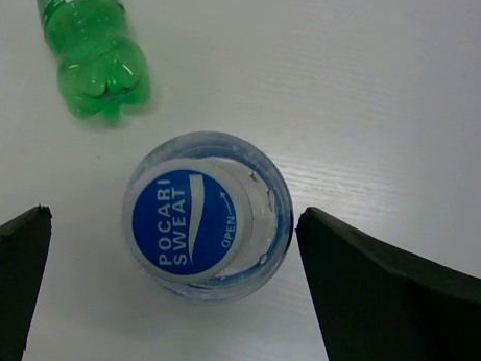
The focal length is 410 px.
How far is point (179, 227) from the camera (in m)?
0.09
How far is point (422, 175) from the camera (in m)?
0.28
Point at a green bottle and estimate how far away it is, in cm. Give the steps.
Position in the image: (102, 70)
Opposite edges: (45, 35), (125, 13)
Size in the image = √((125 − 45)² + (35 − 13)²) = 83 px
True size ≈ 5.6 cm
Distance = focal length × true size / size in the image = 410 × 5.6 / 83 = 27.7 cm
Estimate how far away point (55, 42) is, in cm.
27.1
